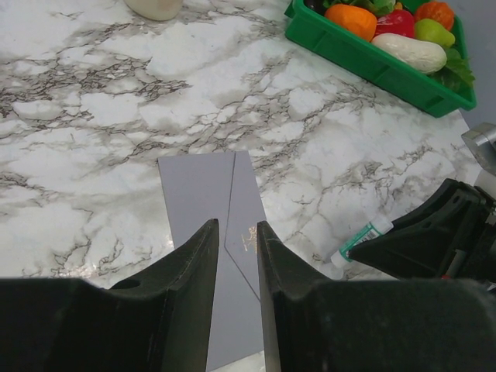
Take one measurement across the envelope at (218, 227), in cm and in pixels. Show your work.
Actual size ≈ 21.7 cm
Edges: (205, 154), (243, 356)
Size in the image = √((243 − 205)² + (356 − 154)²) = 206 px
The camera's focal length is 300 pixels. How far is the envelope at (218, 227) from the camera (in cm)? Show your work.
Depth = focal length × actual size / size in the image = 300 × 21.7 / 206 = 31.6 cm
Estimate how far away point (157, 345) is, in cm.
5.8
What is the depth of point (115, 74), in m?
0.343
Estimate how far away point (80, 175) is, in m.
0.293
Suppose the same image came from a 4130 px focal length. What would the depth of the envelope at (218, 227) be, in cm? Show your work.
Depth = focal length × actual size / size in the image = 4130 × 21.7 / 206 = 435.1 cm
